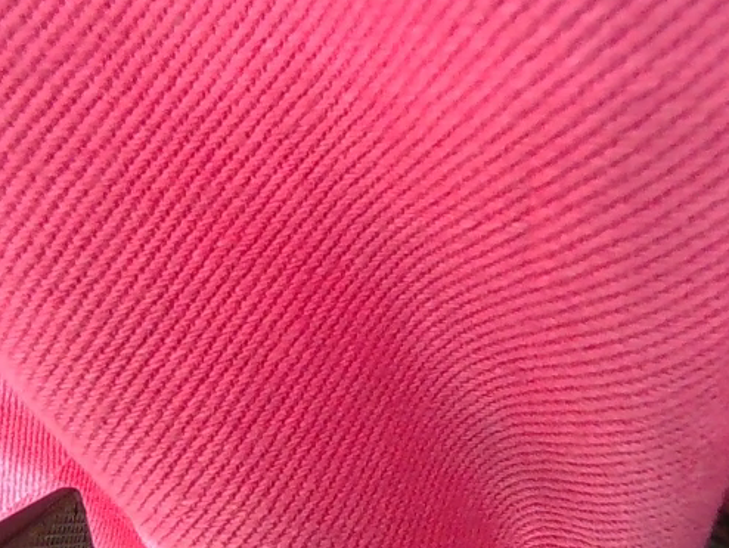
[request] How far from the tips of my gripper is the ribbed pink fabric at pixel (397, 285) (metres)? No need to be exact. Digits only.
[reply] 0.04
